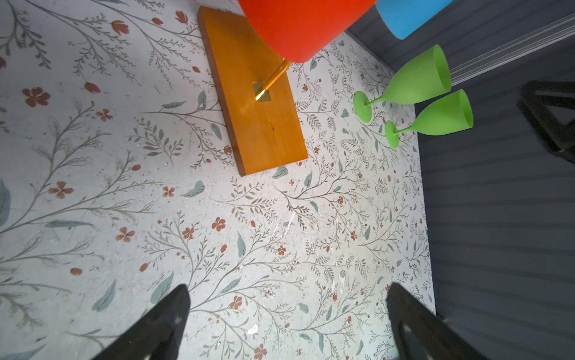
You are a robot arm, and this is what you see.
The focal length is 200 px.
> What's the depth to the point at <153, 47> in centimetres?
24 cm
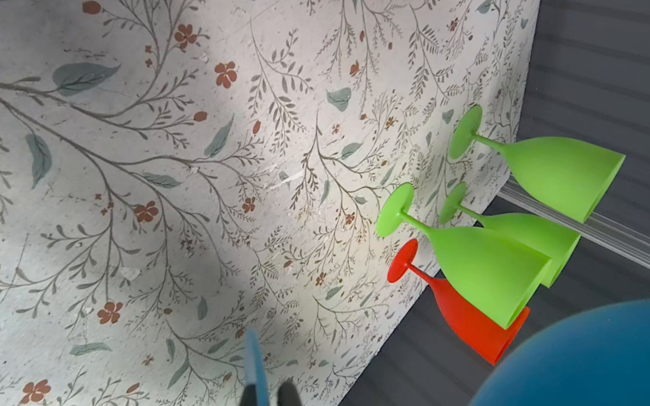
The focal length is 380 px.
> What's the depth to the point at <598, 139> in centimetres?
72 cm
